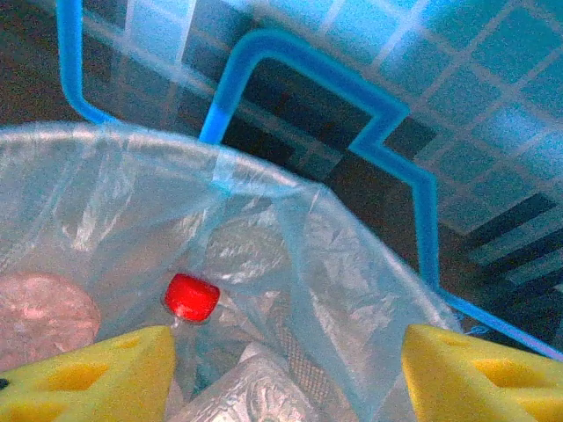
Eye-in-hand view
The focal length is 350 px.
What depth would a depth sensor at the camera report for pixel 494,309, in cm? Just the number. 35.8
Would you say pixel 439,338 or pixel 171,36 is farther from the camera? pixel 171,36
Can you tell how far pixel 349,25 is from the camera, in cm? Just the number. 19.5
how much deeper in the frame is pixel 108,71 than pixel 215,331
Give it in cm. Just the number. 3.9
